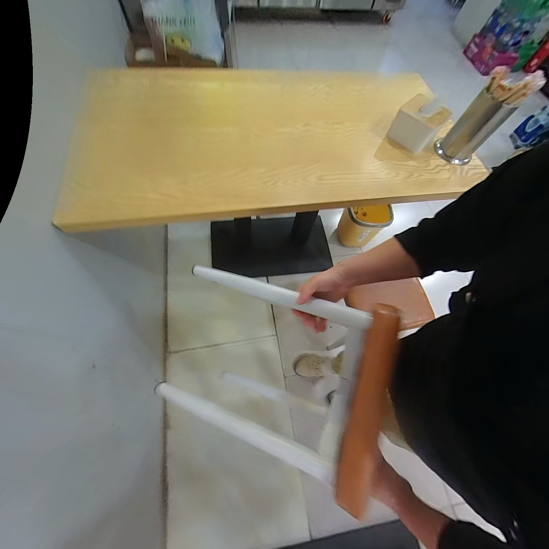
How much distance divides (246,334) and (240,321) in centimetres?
7.7

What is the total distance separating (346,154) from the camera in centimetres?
68.0

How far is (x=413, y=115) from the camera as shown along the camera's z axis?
642mm

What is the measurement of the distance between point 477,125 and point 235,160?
66.1cm

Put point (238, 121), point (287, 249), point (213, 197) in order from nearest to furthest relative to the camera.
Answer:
point (213, 197), point (238, 121), point (287, 249)

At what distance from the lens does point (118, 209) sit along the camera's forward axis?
1.821 feet

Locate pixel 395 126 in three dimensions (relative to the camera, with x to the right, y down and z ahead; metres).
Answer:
(0.347, -0.425, 0.666)

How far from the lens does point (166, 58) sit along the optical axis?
105.8 cm

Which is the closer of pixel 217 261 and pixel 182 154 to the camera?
pixel 182 154

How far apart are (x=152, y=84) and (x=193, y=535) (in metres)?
1.579

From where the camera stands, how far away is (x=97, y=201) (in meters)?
0.564

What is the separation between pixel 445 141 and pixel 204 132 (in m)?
0.720

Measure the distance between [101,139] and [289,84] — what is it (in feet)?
2.000

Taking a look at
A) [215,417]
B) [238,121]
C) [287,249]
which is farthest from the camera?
[287,249]

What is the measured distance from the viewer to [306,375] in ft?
3.533

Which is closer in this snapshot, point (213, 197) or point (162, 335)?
point (213, 197)

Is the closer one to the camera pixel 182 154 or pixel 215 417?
pixel 215 417

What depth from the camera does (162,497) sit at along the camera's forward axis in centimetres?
87.6

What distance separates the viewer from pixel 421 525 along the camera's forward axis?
351 millimetres

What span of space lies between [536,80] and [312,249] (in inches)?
35.34

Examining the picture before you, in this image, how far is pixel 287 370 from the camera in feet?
3.632

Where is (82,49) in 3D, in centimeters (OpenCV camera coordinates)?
(-94.9, -111.6, 114.6)

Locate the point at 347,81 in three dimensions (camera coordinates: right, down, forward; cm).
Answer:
(23.1, -61.2, 73.4)
